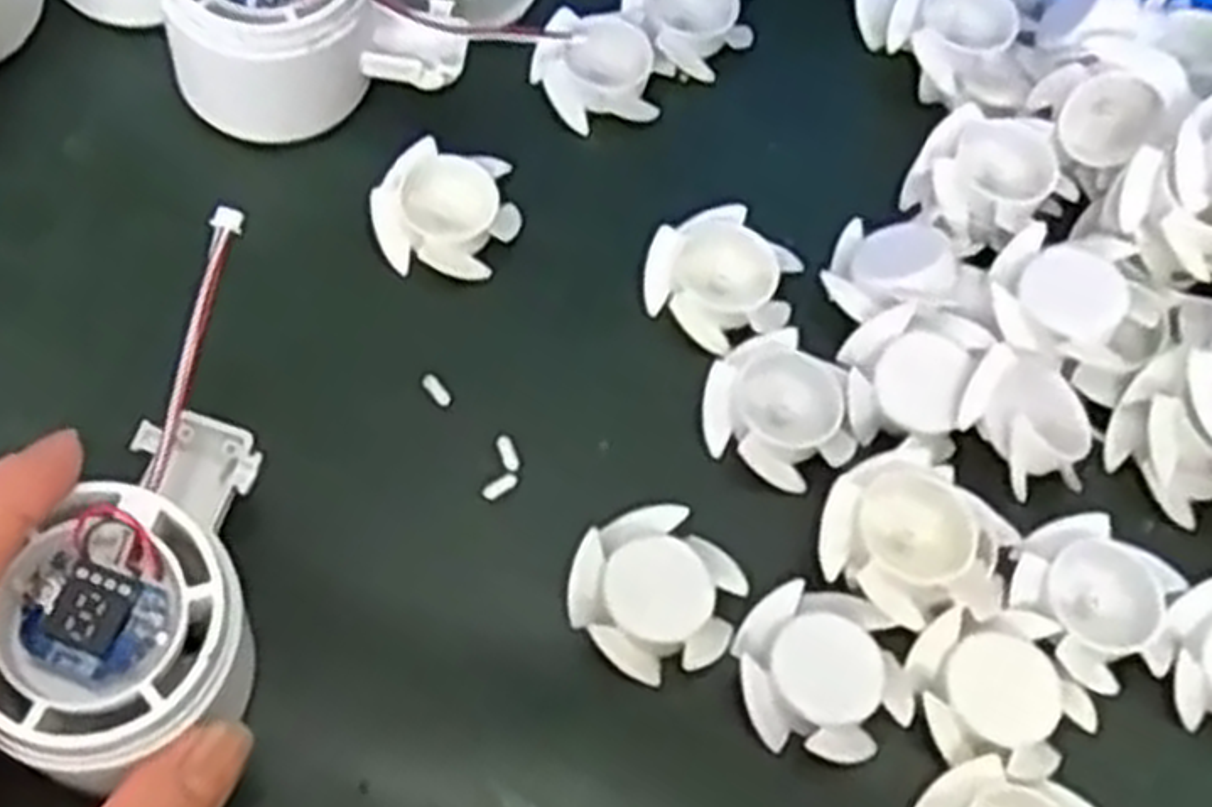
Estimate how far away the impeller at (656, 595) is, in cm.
32.5
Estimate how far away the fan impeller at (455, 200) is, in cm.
37.5
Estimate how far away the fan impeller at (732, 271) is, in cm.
36.7
